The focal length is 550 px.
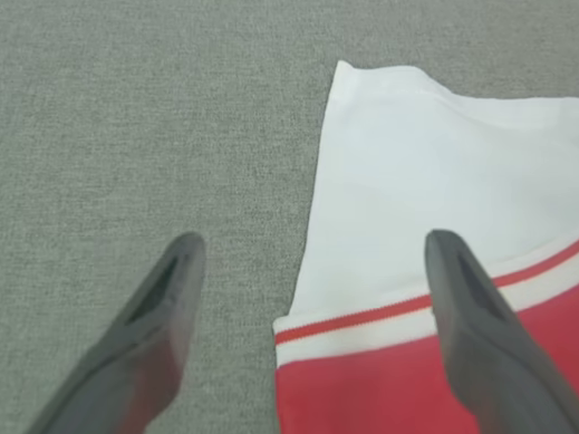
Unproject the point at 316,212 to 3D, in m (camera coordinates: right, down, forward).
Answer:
(0.010, -0.002, 0.198)

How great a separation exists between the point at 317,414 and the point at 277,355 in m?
0.022

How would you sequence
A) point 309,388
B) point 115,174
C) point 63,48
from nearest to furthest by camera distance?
point 309,388 → point 115,174 → point 63,48

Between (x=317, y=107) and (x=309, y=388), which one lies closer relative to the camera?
(x=309, y=388)

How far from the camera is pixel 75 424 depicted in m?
0.069

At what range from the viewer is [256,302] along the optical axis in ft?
0.589

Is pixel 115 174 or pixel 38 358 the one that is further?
pixel 115 174

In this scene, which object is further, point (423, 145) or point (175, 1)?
point (175, 1)

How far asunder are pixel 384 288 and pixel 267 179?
0.203ft

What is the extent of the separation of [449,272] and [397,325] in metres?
0.086

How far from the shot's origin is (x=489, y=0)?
28.6cm

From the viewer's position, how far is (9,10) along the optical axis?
10.55 inches

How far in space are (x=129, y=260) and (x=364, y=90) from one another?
11.8 centimetres

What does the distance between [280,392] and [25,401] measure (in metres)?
0.077

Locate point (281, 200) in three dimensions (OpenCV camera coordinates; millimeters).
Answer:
(-3, -6, 202)

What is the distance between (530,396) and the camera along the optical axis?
2.65 inches

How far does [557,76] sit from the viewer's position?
0.815 ft

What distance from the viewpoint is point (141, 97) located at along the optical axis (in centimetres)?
23.1

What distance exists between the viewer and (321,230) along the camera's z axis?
0.194 m

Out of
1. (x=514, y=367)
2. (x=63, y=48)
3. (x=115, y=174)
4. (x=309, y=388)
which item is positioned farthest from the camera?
(x=63, y=48)

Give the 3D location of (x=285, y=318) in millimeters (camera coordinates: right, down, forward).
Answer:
(-1, 33, 175)

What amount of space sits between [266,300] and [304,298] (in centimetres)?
1.3

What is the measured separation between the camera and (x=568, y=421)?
0.063 meters
